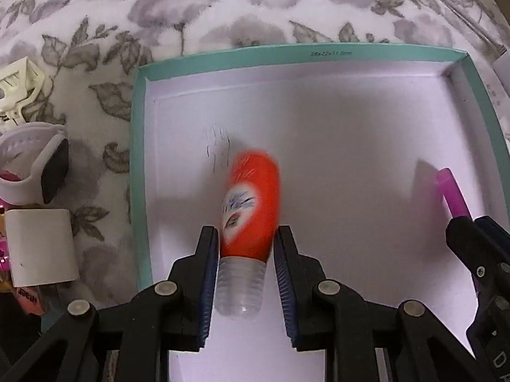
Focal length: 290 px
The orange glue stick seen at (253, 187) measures 2 cm across.
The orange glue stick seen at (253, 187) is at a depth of 12 cm.
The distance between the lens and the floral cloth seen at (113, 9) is 20 cm.
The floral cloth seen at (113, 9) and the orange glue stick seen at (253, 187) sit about 20 cm from each other.
